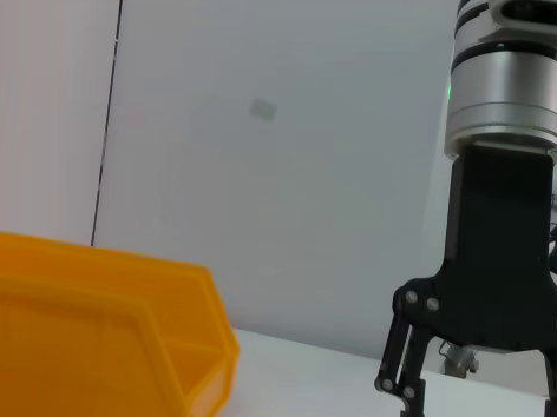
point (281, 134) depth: 33in
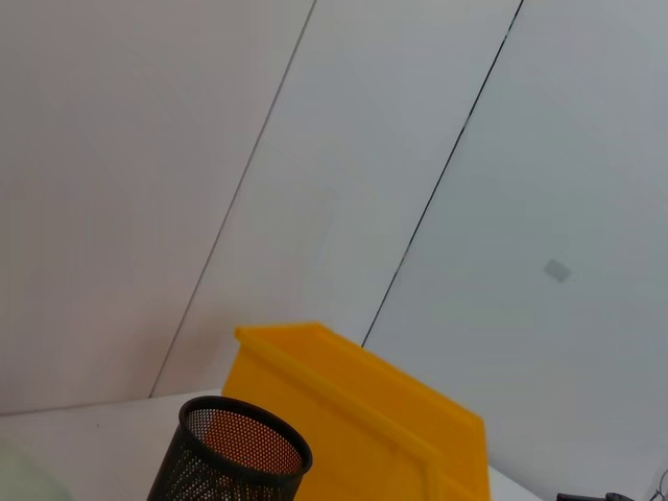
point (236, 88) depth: 20in
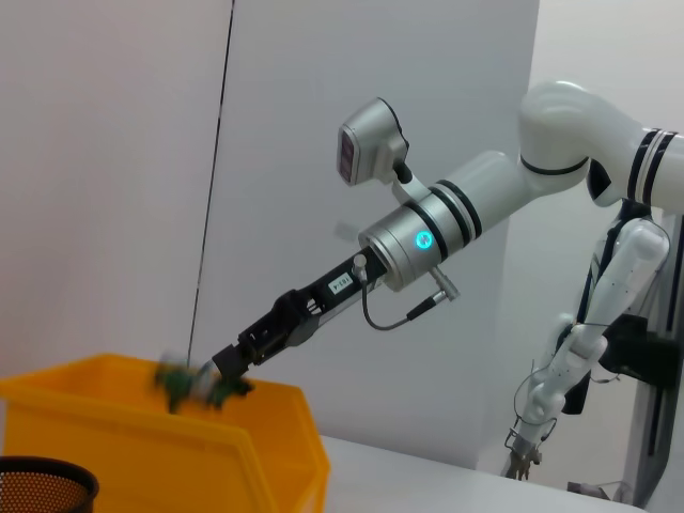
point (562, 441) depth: 96in
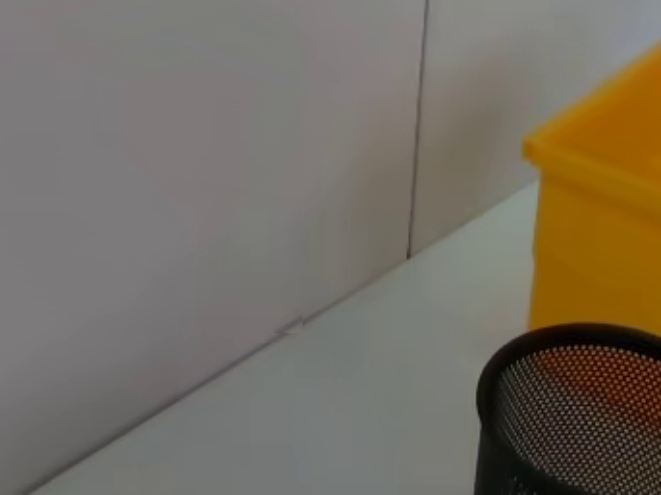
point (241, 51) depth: 18in
